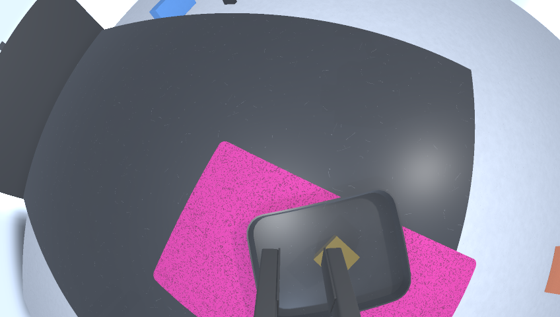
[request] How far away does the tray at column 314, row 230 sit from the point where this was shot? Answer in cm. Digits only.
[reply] 32.8
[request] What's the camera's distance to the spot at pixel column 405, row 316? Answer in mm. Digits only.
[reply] 253
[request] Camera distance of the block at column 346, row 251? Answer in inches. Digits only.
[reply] 10.5
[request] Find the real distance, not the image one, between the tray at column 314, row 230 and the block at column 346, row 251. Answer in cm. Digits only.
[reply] 7.1
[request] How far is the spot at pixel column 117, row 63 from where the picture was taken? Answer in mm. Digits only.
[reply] 606
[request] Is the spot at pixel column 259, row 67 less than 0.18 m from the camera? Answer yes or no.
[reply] no
